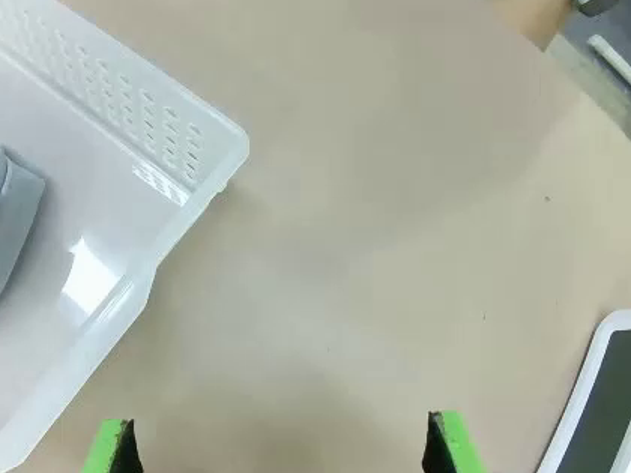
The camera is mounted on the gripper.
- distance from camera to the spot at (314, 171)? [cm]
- Approx. 25.9 cm.
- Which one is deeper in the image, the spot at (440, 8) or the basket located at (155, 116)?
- The spot at (440, 8).
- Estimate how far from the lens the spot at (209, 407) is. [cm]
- Approx. 23.0 cm.
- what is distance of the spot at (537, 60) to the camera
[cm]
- Approx. 29.0 cm.
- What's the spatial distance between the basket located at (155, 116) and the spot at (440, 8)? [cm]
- Approx. 17.9 cm.
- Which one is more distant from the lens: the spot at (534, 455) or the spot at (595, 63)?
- The spot at (595, 63).
